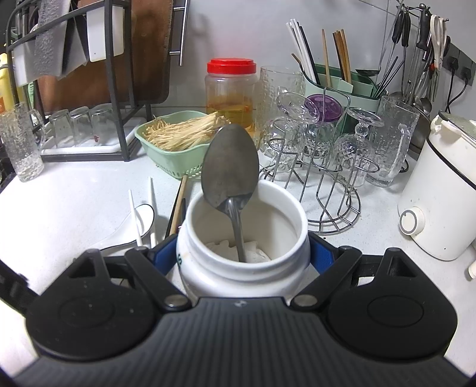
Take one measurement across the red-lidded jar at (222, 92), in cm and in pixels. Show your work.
True span ≈ 8.8 cm
Edges: (205, 90), (253, 96)
Apparent span = √((253 - 205)² + (96 - 90)²) = 48 px
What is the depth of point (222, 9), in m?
0.340
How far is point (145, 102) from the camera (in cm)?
38.1
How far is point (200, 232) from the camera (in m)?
0.121
